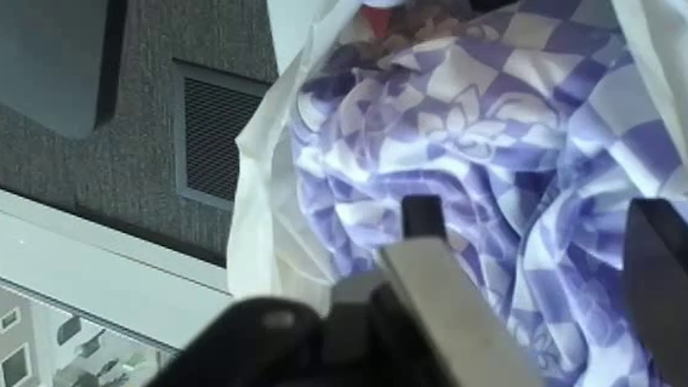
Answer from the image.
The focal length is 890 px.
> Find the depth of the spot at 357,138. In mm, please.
251 millimeters
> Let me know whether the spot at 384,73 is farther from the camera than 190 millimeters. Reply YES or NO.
YES
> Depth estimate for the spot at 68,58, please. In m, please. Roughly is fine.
0.44 meters
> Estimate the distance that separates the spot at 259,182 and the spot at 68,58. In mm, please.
191 millimeters
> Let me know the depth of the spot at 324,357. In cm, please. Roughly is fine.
12 centimeters
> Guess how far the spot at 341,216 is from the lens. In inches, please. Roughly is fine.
11 inches
